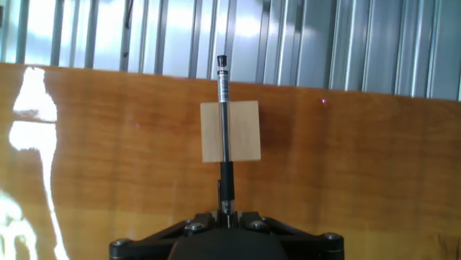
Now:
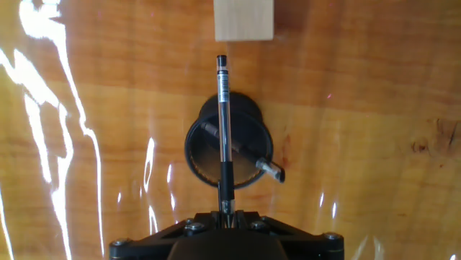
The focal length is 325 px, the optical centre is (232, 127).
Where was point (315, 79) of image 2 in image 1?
[306, 196]
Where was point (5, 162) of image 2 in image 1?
out of view
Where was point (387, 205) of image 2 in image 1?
out of view
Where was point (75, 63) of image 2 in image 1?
[57, 185]
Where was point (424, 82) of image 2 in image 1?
[419, 197]
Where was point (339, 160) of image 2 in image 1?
out of view
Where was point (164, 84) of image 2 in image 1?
[149, 203]
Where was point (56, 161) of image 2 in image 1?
out of view
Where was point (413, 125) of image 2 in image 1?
[414, 242]
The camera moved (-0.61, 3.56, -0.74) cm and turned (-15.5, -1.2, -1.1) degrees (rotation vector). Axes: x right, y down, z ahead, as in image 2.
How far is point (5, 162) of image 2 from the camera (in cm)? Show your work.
Match in image 1: out of view, so can't triangulate
Estimated depth ≈ 43.8 cm
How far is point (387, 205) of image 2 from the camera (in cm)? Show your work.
Match in image 1: out of view, so can't triangulate
Estimated depth ≈ 45.2 cm
